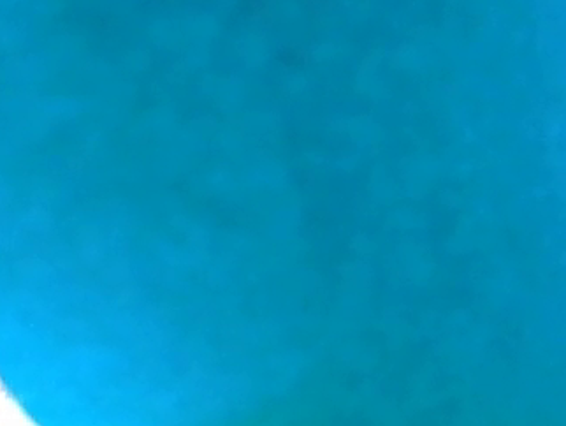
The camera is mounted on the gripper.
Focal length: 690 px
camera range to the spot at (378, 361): 60 millimetres.
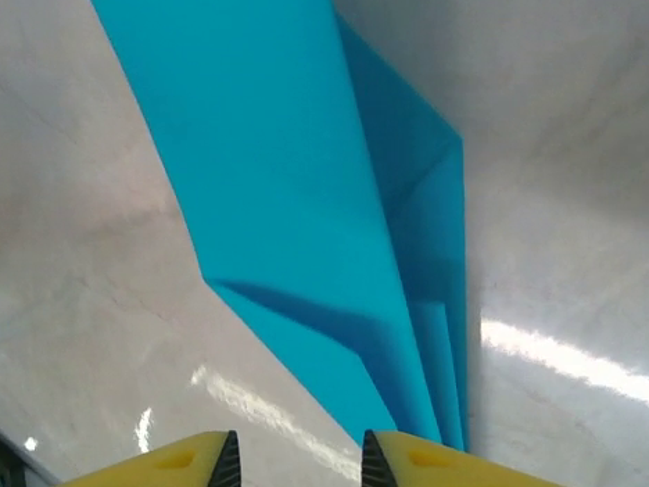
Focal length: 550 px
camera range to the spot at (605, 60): 122 millimetres.
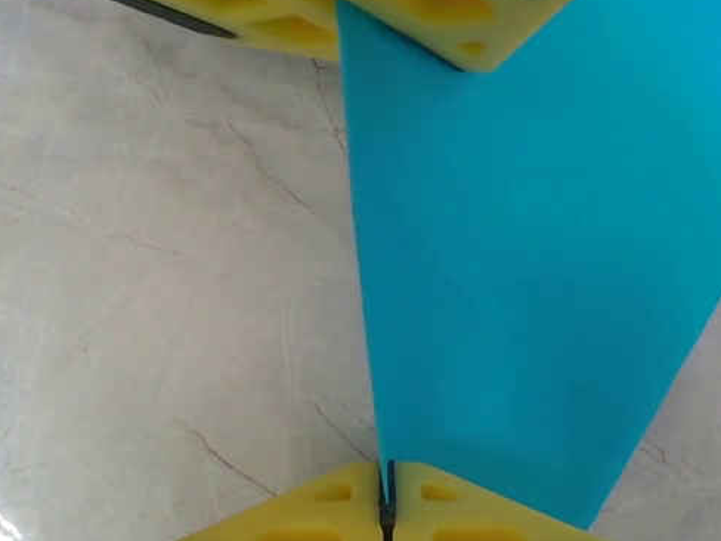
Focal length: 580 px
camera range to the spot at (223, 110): 118 millimetres.
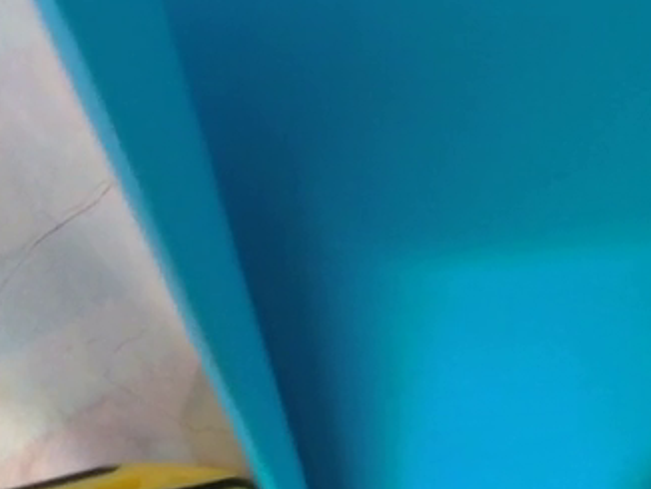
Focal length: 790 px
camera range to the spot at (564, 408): 95 millimetres.
